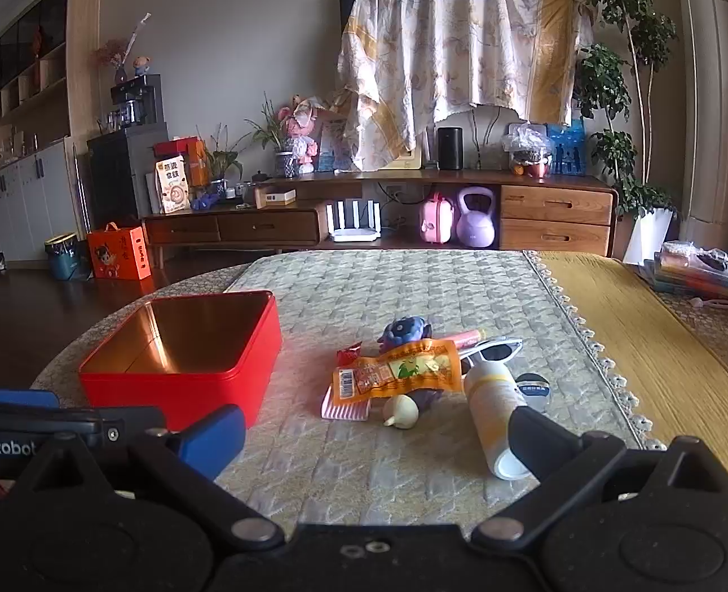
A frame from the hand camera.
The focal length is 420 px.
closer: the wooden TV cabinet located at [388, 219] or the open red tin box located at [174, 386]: the open red tin box
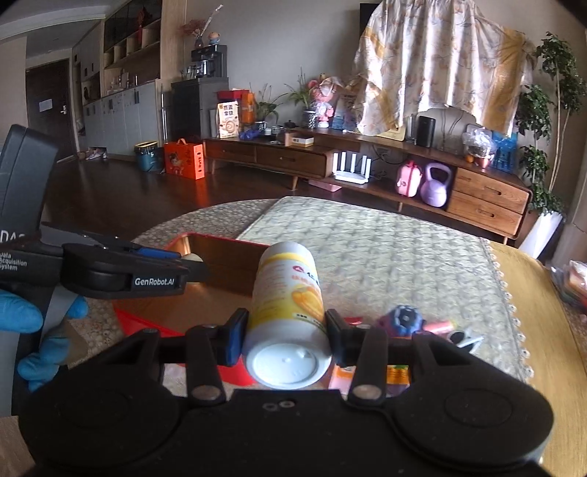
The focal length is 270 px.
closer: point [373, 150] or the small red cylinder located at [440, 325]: the small red cylinder located at [440, 325]
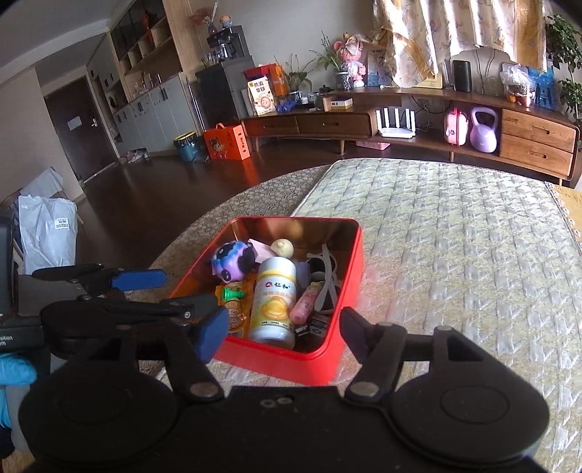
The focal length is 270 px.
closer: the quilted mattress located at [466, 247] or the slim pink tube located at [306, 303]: the slim pink tube
